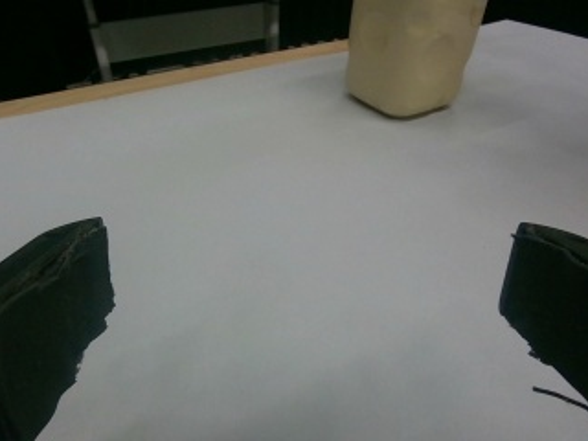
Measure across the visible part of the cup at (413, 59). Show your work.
True size ≈ 9.7 cm
Edge pixels: (348, 59), (467, 59)
Size in pixels = 467 − 348 = 119 px
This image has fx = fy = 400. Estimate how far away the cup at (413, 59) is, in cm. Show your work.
Depth = focal length × true size / size in pixels = 400 × 9.7 / 119 = 32.6 cm
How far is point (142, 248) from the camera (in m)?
0.22
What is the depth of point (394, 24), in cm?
29.9
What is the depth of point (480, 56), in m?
0.47
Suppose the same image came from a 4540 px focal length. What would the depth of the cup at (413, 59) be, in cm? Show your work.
Depth = focal length × true size / size in pixels = 4540 × 9.7 / 119 = 370.1 cm
